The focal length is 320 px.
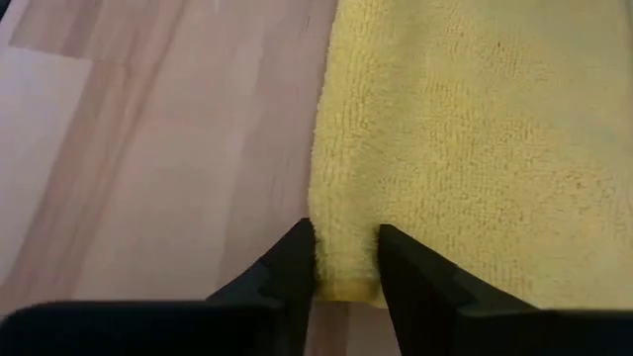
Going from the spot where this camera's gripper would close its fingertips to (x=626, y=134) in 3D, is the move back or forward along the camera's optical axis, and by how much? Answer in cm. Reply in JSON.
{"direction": "forward", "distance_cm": 2.0}

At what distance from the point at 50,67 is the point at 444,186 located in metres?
0.148

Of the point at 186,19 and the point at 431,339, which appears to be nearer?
the point at 431,339

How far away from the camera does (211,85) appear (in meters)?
0.122

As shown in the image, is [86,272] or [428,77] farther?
[428,77]

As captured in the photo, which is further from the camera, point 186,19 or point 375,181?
point 186,19

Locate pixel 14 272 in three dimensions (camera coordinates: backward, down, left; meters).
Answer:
(-0.096, 0.028, 0.091)

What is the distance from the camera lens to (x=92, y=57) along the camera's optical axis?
118 millimetres

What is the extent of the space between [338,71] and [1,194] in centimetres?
11.7

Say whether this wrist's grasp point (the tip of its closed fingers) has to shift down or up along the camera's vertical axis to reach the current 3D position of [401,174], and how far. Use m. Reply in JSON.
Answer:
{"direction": "up", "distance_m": 0.020}

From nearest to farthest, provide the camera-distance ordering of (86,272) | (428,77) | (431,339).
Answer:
(431,339)
(86,272)
(428,77)

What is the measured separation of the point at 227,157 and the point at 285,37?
0.057 m

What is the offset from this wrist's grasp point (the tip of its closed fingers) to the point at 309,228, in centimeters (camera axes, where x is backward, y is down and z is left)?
(1.3, -0.3, 1.3)

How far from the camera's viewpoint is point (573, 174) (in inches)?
4.74

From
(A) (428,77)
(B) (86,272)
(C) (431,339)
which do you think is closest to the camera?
(C) (431,339)

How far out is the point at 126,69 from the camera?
0.119 metres

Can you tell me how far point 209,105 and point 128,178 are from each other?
0.038 metres

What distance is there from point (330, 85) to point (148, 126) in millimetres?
66

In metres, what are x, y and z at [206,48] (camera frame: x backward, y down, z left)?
(-0.126, -0.051, 0.044)

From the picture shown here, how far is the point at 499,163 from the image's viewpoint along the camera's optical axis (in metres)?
0.117

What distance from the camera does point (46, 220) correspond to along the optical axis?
101mm

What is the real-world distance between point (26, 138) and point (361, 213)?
0.115 metres

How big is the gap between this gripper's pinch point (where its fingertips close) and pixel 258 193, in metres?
0.034

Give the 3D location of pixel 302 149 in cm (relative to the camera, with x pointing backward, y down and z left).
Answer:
(-11.9, -1.1, 0.5)

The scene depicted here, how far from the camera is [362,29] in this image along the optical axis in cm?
11.7

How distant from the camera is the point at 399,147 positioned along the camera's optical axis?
0.112 meters

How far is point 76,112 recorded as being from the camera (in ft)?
0.367
